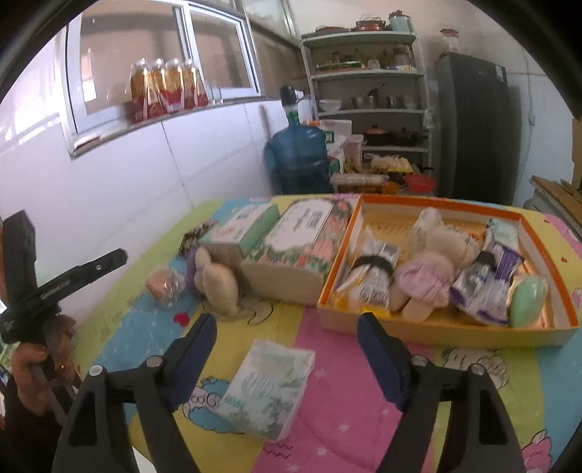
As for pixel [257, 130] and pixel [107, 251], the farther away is pixel [257, 130].
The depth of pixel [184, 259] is 35 centimetres.
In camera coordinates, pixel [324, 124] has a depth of 116 centimetres.
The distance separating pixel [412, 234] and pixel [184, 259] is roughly 35 centimetres.
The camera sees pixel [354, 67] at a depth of 130 centimetres.
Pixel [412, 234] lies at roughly 24 centimetres from the camera.
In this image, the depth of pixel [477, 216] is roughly 25 centimetres.
